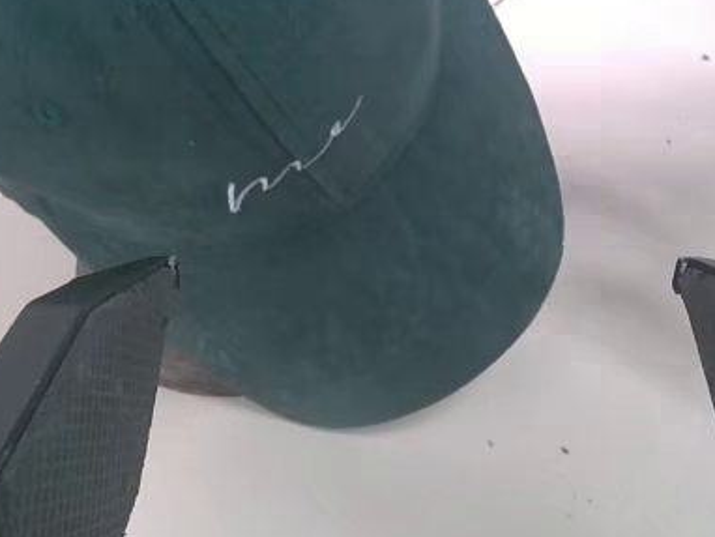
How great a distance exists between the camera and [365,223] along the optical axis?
0.648ft

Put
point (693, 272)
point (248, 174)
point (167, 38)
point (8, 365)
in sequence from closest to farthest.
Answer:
point (8, 365) → point (693, 272) → point (167, 38) → point (248, 174)

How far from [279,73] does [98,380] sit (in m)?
0.077

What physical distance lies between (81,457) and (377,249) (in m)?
0.141

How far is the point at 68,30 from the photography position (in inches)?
4.81

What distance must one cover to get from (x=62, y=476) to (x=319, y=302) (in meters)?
0.146

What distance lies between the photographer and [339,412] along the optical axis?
0.802 feet

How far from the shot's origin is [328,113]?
148mm

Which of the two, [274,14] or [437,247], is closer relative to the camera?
[274,14]

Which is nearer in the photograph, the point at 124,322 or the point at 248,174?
the point at 124,322

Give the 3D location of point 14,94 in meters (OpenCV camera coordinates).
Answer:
(-0.061, -0.031, 0.130)

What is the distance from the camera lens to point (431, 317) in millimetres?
226

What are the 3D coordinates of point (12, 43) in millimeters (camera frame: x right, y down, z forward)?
(-59, -39, 124)

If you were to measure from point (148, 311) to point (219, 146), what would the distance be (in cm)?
5.7

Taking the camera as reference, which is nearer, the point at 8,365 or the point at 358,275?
the point at 8,365

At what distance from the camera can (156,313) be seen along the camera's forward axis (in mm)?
94

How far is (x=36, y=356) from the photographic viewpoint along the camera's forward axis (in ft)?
0.228

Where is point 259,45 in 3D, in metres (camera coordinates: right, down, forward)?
(-0.017, -0.040, 0.129)

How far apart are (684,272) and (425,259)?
4.61 inches

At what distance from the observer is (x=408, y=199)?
20.3 cm

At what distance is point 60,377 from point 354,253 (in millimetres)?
139

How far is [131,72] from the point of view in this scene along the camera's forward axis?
0.127 m

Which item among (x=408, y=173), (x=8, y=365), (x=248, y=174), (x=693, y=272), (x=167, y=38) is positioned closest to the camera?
(x=8, y=365)
